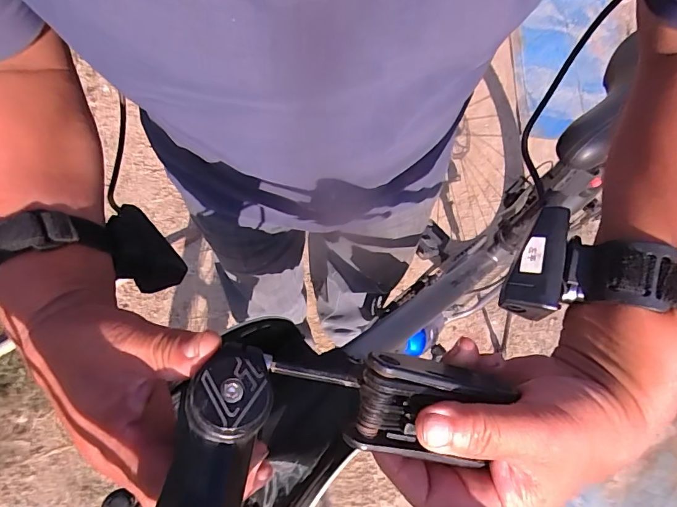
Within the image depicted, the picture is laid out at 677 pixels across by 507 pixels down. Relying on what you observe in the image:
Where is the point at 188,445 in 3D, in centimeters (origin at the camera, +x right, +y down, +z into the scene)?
(-6.2, 7.9, 18.1)

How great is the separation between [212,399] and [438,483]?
0.420 feet

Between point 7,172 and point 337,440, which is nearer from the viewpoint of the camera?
point 7,172

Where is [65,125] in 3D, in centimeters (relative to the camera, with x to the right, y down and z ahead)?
(-18.8, -8.8, 30.3)

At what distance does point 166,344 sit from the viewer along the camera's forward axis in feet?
0.69

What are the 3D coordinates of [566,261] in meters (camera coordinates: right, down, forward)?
(0.139, 0.005, 0.269)

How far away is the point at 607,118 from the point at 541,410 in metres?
0.34

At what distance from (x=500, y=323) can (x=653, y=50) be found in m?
1.10

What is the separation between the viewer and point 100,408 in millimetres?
212

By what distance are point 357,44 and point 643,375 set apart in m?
0.23

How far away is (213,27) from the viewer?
0.739 ft

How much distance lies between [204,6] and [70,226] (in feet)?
0.51

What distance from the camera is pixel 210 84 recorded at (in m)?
0.25

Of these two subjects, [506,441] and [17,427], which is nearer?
[506,441]

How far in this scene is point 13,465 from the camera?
1.07m

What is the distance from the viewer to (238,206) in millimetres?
547

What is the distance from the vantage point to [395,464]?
23.0 centimetres

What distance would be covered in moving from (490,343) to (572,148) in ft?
2.96

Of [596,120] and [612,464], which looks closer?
[612,464]

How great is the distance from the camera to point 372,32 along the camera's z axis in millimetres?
228

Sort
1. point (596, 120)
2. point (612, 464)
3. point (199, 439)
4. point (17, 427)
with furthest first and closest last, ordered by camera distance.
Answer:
point (17, 427) > point (596, 120) > point (612, 464) > point (199, 439)

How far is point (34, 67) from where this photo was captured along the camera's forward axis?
0.978 feet

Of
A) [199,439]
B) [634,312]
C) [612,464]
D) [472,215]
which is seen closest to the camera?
[199,439]
